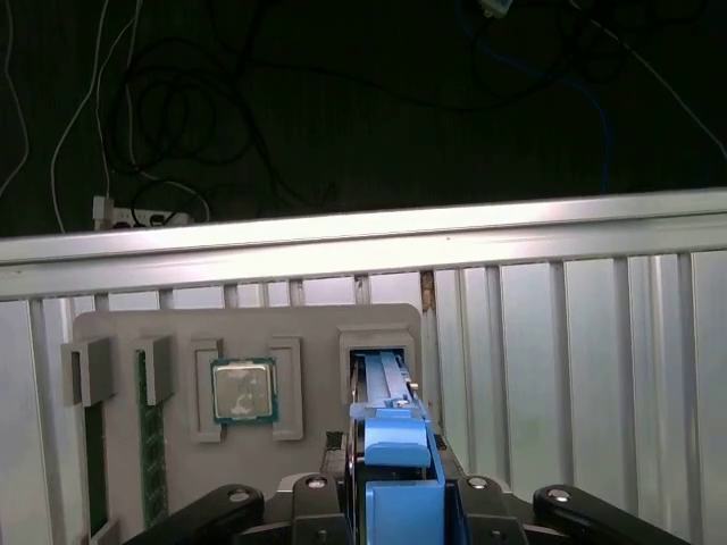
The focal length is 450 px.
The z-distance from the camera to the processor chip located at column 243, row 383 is 0.25 metres.
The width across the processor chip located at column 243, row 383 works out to 0.03 metres.
